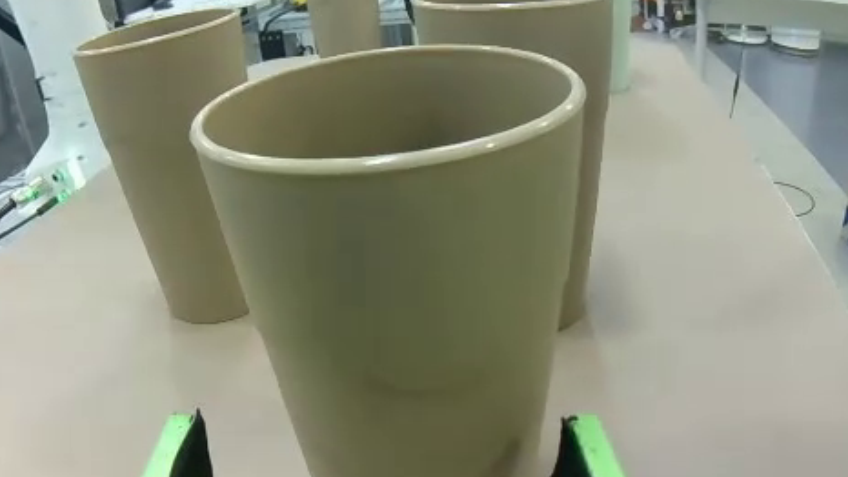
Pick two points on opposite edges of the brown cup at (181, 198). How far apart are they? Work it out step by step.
Physical size: about 17.2 cm
Edge pixels: (154, 19), (201, 323)
Size in pixels = sqrt((201 - 154)^2 + (323 - 19)^2) = 308 px
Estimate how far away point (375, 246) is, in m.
0.118
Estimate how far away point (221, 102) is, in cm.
15.6
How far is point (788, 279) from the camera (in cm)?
30.2
